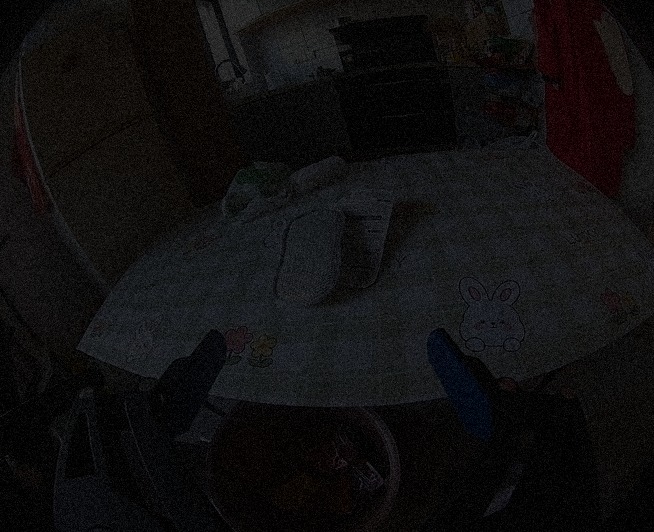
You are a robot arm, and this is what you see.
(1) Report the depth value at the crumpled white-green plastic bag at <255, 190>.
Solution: about 51.0 centimeters
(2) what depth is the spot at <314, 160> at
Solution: about 207.8 centimeters
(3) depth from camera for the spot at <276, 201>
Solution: about 51.0 centimeters
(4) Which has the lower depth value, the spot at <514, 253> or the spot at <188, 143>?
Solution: the spot at <514, 253>
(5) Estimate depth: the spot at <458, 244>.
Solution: about 29.8 centimeters
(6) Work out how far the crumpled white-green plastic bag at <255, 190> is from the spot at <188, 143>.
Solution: about 53.9 centimeters
